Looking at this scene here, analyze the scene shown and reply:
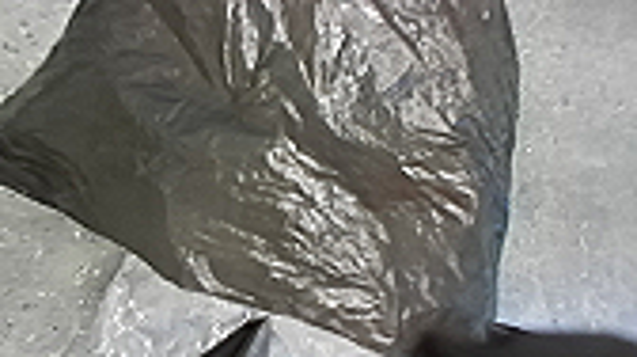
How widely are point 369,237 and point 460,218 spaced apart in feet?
0.148

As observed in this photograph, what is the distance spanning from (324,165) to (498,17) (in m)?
0.144

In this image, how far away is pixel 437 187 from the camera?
0.422 feet

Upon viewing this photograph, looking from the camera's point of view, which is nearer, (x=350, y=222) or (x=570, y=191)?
(x=350, y=222)

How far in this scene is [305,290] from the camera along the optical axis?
10.6 centimetres

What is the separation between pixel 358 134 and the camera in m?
0.126

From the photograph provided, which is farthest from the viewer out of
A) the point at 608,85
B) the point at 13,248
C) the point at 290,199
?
the point at 608,85

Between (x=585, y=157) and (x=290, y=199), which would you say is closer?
(x=290, y=199)

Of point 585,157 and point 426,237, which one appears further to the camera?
point 585,157

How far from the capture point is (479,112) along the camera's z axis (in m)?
0.158

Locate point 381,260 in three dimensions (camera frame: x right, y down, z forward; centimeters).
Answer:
(2.1, 2.7, 11.4)

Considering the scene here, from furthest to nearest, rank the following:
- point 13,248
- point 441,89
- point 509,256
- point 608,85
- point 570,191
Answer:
point 608,85 > point 570,191 > point 509,256 > point 13,248 > point 441,89

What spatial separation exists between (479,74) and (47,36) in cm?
30.6

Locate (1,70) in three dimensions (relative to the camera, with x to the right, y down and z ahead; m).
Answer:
(-0.230, -0.079, 0.249)

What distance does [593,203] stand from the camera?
58.8 cm

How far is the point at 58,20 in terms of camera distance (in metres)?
0.269

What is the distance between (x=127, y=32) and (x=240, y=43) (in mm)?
45

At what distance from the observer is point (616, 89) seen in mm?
653

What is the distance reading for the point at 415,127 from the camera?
0.122m

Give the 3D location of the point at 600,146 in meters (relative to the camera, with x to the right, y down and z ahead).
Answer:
(0.504, -0.058, 0.612)

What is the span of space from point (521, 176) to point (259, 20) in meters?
0.511

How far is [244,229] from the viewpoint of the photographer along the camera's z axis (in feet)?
0.344

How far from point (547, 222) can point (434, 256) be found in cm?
51.4
